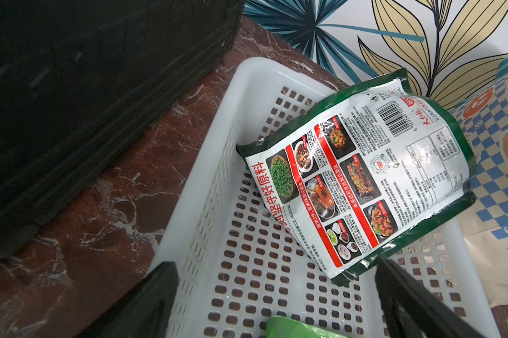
The width across the green packet at (363, 172) works out to 19.9 cm.
The z-distance from the camera to the green packet at (363, 172) is 21.5 cm.
Looking through the camera, the white perforated basket is about 20.5 cm away.
